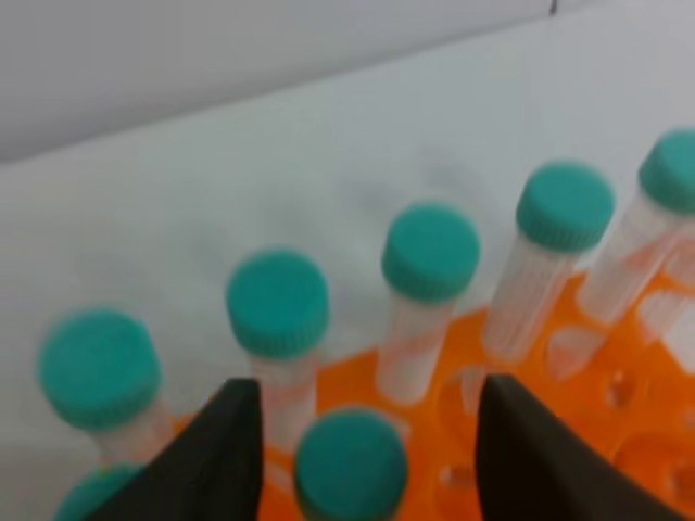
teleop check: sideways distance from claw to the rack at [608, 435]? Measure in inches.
right by 3.4 in

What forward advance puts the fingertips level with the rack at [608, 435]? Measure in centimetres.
8.6 cm

